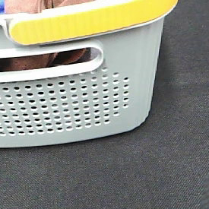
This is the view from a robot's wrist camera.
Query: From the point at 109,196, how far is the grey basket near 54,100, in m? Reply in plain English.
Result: I'd say 0.115 m.
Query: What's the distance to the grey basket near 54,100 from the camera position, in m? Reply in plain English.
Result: That's 0.361 m.
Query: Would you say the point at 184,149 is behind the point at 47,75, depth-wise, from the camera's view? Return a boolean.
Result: true
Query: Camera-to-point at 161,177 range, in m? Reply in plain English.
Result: It's 0.398 m away.
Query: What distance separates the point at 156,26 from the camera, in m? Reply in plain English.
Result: The depth is 0.326 m.
